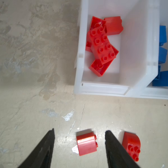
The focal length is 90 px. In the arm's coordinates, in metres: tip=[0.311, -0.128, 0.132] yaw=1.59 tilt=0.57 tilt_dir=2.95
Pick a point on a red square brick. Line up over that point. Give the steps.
Red square brick: at (86, 143)
Spot straight below the gripper: (72, 111)
Error right in the picture ≈ 0.029 m
Error up in the picture ≈ -0.061 m
Picture right, in the arm's axes = (cos(yaw), sin(yaw)) = (cos(1.59), sin(1.59)) = (-0.019, 1.000)
Picture up, in the arm's axes = (-sin(yaw), cos(yaw)) = (-1.000, -0.019)
Move = error right · picture right + error up · picture up = 0.029 · (-0.019, 1.000) + (-0.061) · (-1.000, -0.019) = (0.060, 0.030) m
New position = tip + move = (0.311, -0.128) + (0.060, 0.030) = (0.371, -0.098) m
Distance to move = √(0.060² + 0.030²) = 0.067 m
Lined up before the move (within 0.02 m)? 0.067 ≥ 0.02, so no
